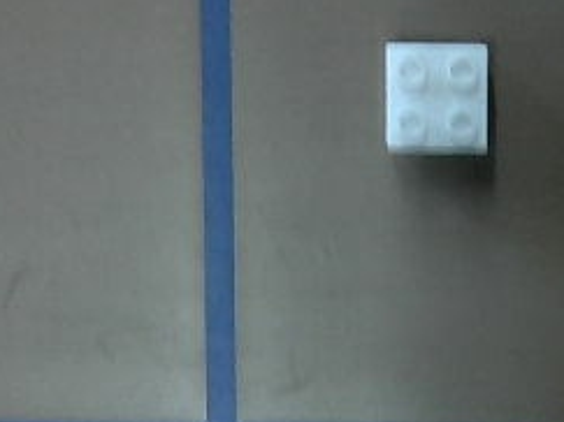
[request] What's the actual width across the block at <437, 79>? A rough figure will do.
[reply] Approximately 32 mm.
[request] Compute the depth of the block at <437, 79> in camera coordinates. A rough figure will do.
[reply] Approximately 340 mm.
